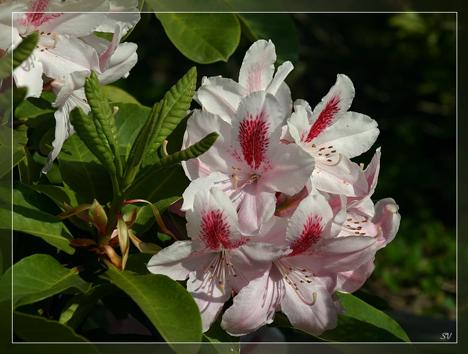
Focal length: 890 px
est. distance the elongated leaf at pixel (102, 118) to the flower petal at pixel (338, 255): 14.0 centimetres
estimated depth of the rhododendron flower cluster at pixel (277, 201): 48.7 centimetres
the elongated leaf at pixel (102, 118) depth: 44.1 centimetres
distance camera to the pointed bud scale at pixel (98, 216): 45.3 centimetres
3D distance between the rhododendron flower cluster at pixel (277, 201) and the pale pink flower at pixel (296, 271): 3.9 centimetres
